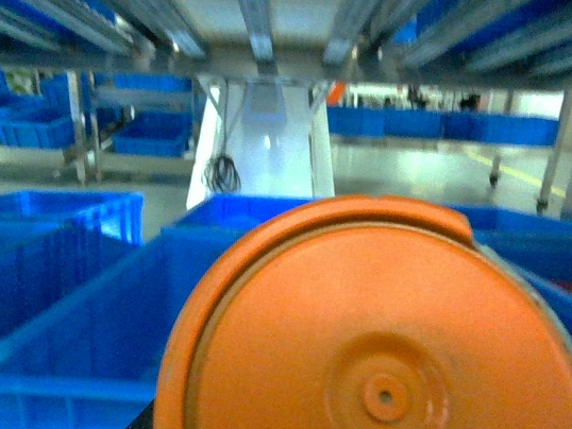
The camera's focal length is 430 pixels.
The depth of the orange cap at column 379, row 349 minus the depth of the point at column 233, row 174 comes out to -1311 mm.
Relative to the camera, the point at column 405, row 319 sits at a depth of 82 mm.
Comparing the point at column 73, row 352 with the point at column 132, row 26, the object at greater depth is the point at column 132, row 26.
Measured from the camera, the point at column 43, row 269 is 591 mm away.
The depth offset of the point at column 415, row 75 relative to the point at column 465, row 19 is 348 mm.
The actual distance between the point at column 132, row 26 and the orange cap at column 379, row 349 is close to 892 mm.
